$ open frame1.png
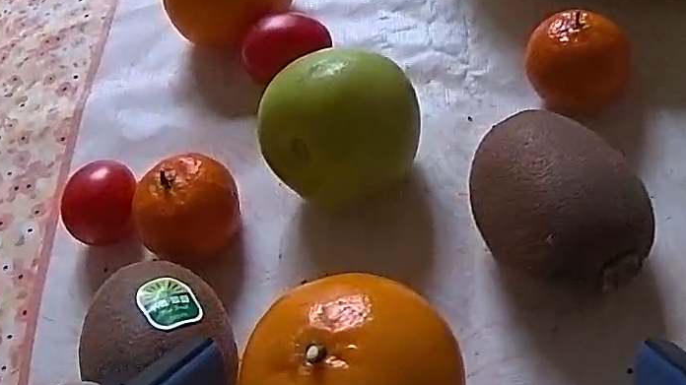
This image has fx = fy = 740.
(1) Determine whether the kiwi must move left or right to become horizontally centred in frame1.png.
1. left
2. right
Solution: 1.
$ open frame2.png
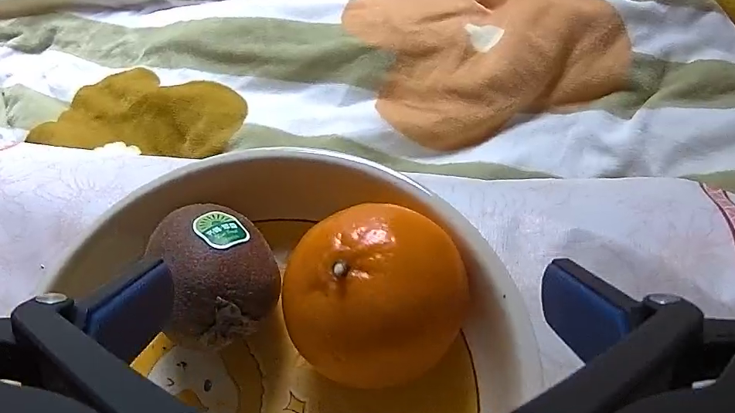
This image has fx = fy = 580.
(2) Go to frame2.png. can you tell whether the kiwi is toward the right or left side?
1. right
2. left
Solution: 2.
